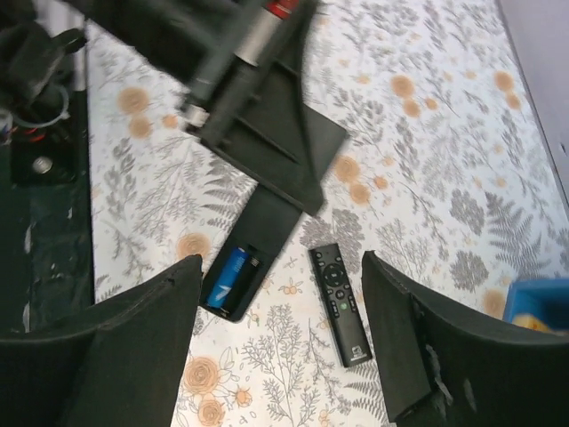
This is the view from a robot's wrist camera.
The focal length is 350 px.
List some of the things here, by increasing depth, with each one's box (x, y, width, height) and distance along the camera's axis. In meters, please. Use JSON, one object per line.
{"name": "blue cylindrical battery", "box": [207, 247, 42, 62], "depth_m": 0.228}
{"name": "black remote control", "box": [309, 244, 64, 123], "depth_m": 0.442}
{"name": "blue plastic bin", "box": [503, 278, 66, 53], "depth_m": 0.478}

